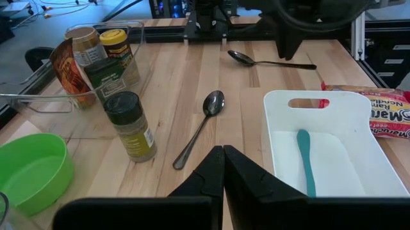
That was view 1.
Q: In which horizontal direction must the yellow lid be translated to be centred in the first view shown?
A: right
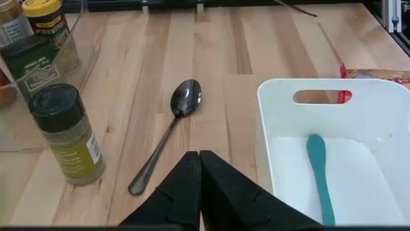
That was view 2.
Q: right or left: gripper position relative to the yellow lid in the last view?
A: right
